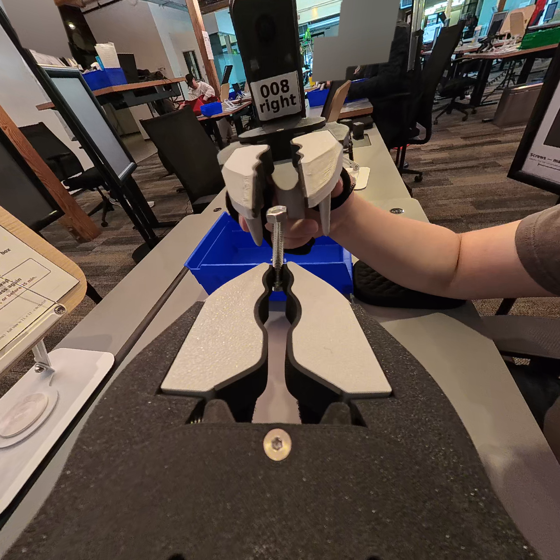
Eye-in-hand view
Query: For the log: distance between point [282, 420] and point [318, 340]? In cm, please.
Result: 27.2
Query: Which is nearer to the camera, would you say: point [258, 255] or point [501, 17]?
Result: point [258, 255]
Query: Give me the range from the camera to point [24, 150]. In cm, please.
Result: 205.9
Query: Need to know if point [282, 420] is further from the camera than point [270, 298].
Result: No
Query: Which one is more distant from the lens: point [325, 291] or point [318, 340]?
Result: point [325, 291]
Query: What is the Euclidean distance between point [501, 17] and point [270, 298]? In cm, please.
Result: 558.4
